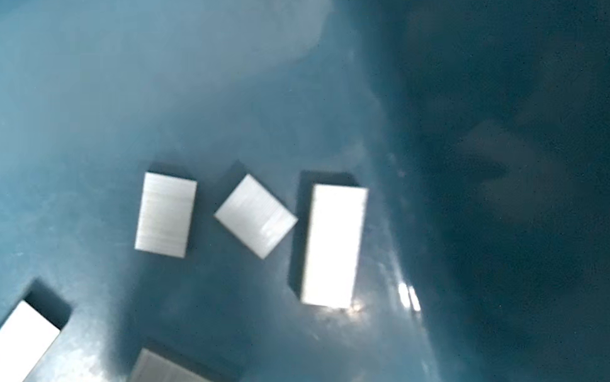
Prompt: How far away from the viewer does point [234, 364] sit?
Options: 5.8 centimetres | 10.6 centimetres
Response: 10.6 centimetres

Prompt: Guess how far point [146, 144] is from the lens.
Options: 3.1 centimetres | 5.5 centimetres | 9.5 centimetres
Response: 9.5 centimetres

Prompt: For this image, determine the depth of point [272, 253].
Options: 10.5 centimetres | 41.6 centimetres | 82.8 centimetres | 20.9 centimetres
Response: 10.5 centimetres

Prompt: I'm wondering how far point [251, 254] is from point [234, 364]. (in centimetres)
Response: 2.7 centimetres

Prompt: how far between point [272, 253] and point [51, 352]
Options: 26.5 centimetres | 54.4 centimetres | 6.3 centimetres | 12.9 centimetres
Response: 6.3 centimetres

Prompt: Work out how far point [251, 254] is from the camera's viewpoint.
Options: 10.4 centimetres | 5.4 centimetres | 2.8 centimetres
Response: 10.4 centimetres

Prompt: Work out how far point [51, 352] is from the camera's viewpoint.
Options: 5.3 centimetres | 9.6 centimetres
Response: 9.6 centimetres

